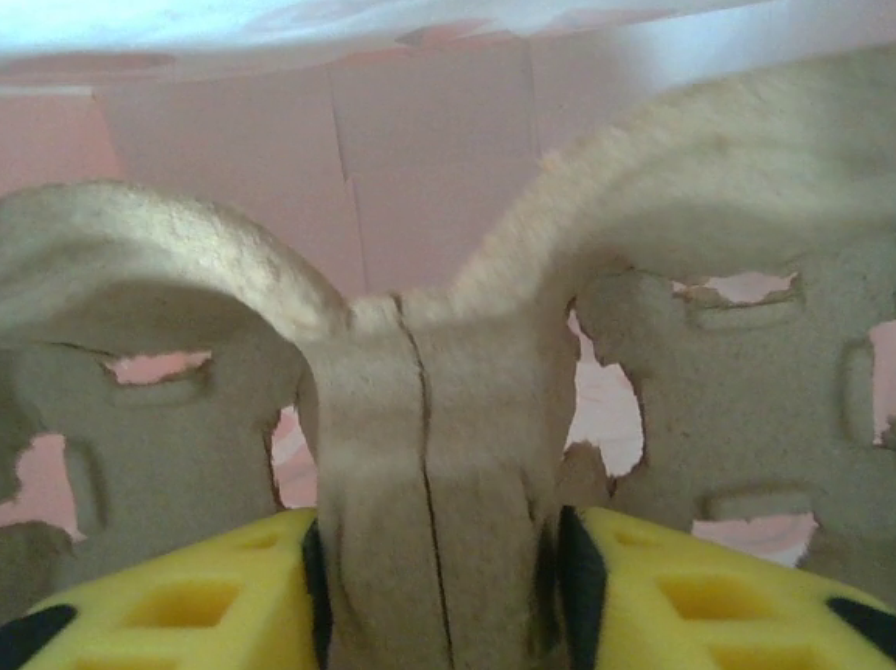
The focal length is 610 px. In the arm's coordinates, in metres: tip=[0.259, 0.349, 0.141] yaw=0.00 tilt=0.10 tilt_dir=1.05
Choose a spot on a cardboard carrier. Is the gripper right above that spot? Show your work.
Cardboard carrier: pixel (694, 400)
Spot straight below the gripper: (446, 539)
Offset right in the picture ≈ 0.038 m
Offset up in the picture ≈ 0.020 m
Picture right, in the arm's axes = (cos(yaw), sin(yaw)) = (cos(0.00), sin(0.00)) = (1.000, 0.000)
Picture up, in the arm's axes = (-sin(yaw), cos(yaw)) = (0.000, 1.000)
Move = offset right × picture right + offset up × picture up = 0.038 × (1.000, 0.000) + 0.020 × (0.000, 1.000) = (0.038, 0.020) m
New position = tip + move = (0.259, 0.349) + (0.038, 0.020) = (0.297, 0.369) m
Length of the move = √(0.038² + 0.020²) = 0.043 m
Lined up (within 0.02 m)? 0.043 ≥ 0.02, so no
